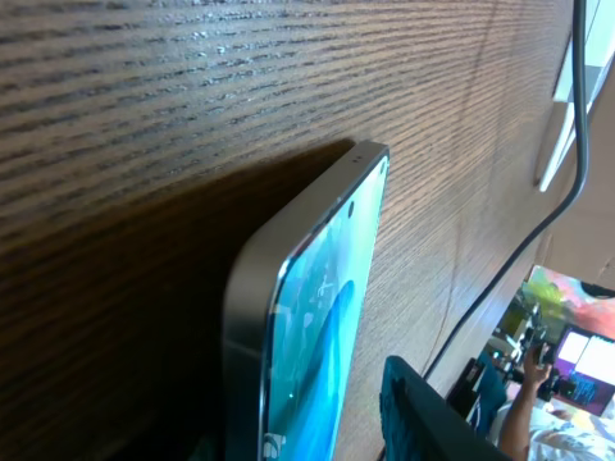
Camera-wise, the point at [591, 154] or the point at [177, 56], which is closer?
The point at [177, 56]
Please report the distance between the lens and the point at [194, 35]. Measure in centimeters.
6.1 cm
What depth would a depth sensor at the camera report for the point at [281, 218], in centimeters?
6.6 cm
Next: the point at [473, 41] or the point at [554, 161], which is closer to the camera?
The point at [473, 41]
How far apart are the point at [177, 56] and the point at [473, 41] in real space, point to point, in centimeters?
12.4 cm
depth from camera for the point at [417, 309]
Measure in centimeters.
22.0 cm
